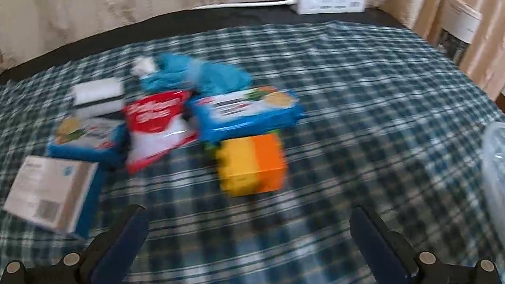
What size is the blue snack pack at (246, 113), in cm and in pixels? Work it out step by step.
Physical size ≈ 8.3 cm
Edges: (197, 122), (300, 104)
Size in pixels = √((300 − 197)² + (122 − 104)²) = 105 px
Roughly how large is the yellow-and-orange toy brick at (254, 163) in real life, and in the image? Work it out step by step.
Physical size ≈ 4.6 cm
Edges: (218, 170), (284, 159)
Size in pixels = √((284 − 218)² + (170 − 159)²) = 67 px
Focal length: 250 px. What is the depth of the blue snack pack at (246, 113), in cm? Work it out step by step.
Depth = focal length × physical size / size in pixels = 250 × 8.3 / 105 = 19.8 cm
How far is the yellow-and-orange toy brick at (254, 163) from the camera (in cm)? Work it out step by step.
Depth = focal length × physical size / size in pixels = 250 × 4.6 / 67 = 17.2 cm
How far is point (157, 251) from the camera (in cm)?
14.8
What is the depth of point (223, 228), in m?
0.164
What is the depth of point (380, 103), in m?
0.261
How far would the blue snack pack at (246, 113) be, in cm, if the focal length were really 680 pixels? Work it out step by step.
Depth = focal length × physical size / size in pixels = 680 × 8.3 / 105 = 53.8 cm
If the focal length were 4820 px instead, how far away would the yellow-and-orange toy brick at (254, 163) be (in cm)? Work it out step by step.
Depth = focal length × physical size / size in pixels = 4820 × 4.6 / 67 = 330.9 cm
